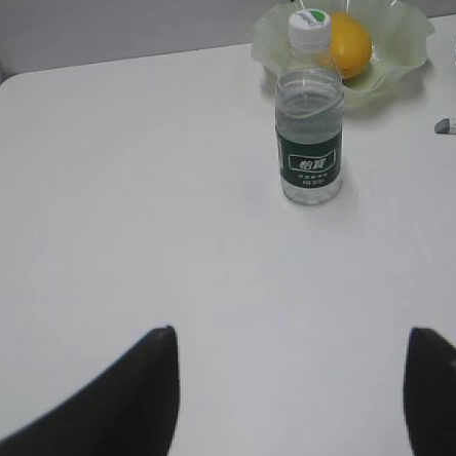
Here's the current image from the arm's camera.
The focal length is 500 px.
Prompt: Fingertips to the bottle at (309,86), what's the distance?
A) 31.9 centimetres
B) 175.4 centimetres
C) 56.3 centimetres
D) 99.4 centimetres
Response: A)

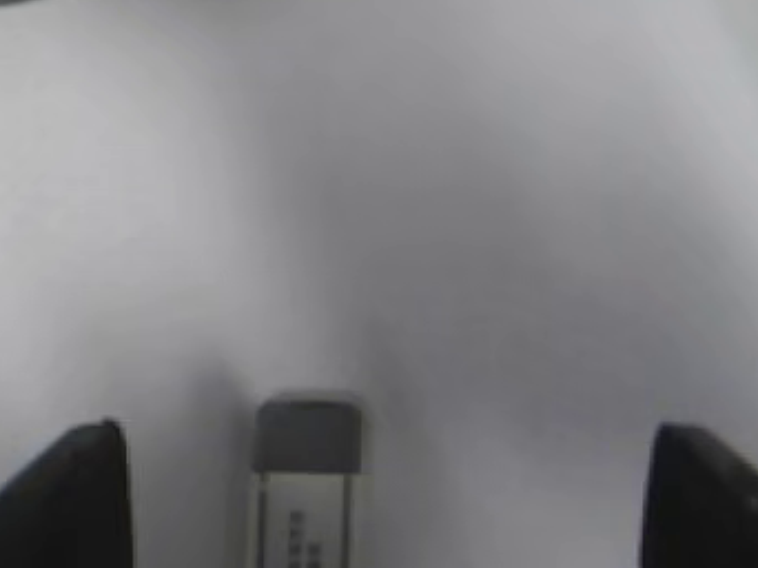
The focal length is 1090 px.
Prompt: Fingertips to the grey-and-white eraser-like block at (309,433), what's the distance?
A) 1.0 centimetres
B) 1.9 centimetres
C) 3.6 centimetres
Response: C)

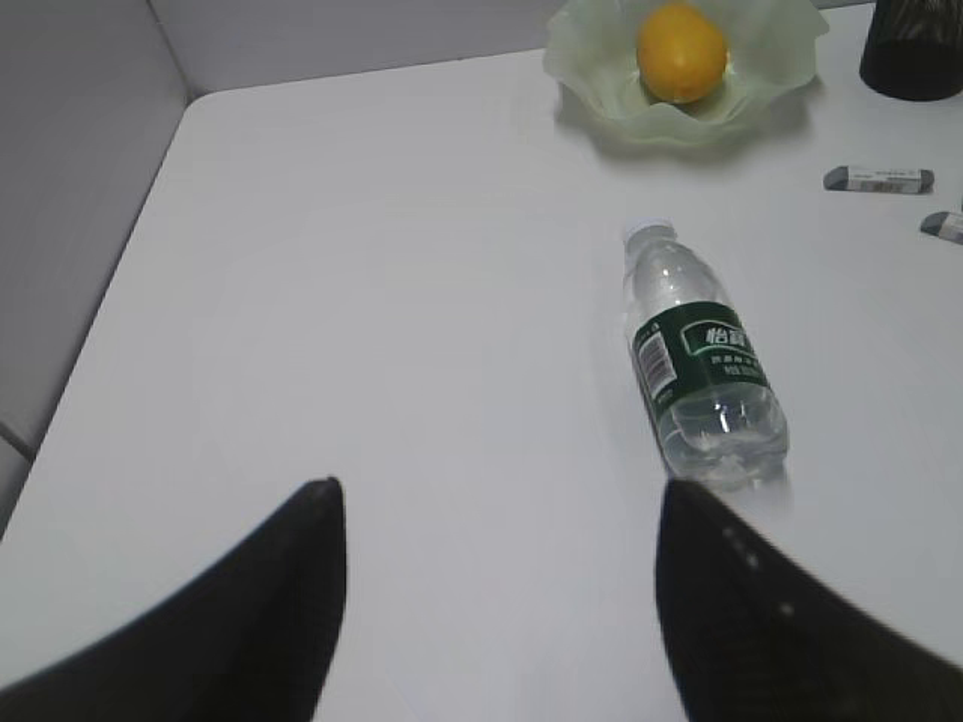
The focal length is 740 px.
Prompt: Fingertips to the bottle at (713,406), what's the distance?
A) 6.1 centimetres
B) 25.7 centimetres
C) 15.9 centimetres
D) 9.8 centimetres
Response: B)

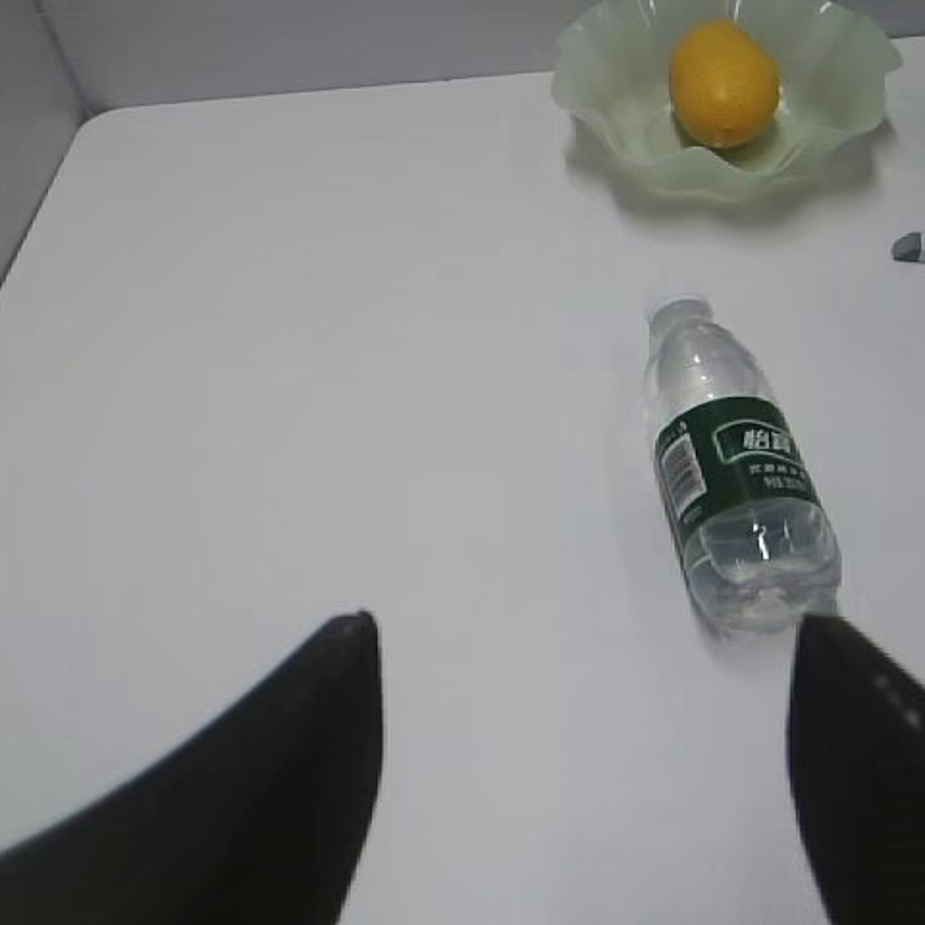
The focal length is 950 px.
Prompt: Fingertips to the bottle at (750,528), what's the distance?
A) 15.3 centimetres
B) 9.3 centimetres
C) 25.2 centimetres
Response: C)

